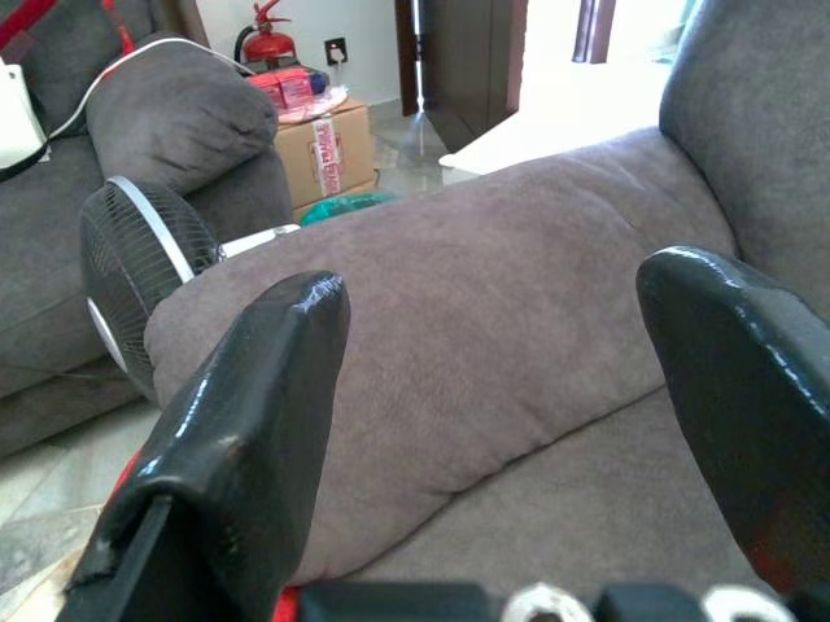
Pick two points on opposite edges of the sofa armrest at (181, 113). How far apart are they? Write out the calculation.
True size ≈ 25.8 cm
Edges: (100, 162), (241, 78)
Size in the image = sqrt((241 - 100)^2 + (162 - 78)^2) = 164 px
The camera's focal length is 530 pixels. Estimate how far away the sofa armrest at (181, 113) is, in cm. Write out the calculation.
Depth = focal length * true size / size in the image = 530 * 25.8 / 164 = 83.4 cm
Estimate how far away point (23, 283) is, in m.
0.771
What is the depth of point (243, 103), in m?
0.806
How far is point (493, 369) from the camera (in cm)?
41.6
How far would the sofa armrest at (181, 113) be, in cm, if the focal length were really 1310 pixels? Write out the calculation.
Depth = focal length * true size / size in the image = 1310 * 25.8 / 164 = 206.1 cm
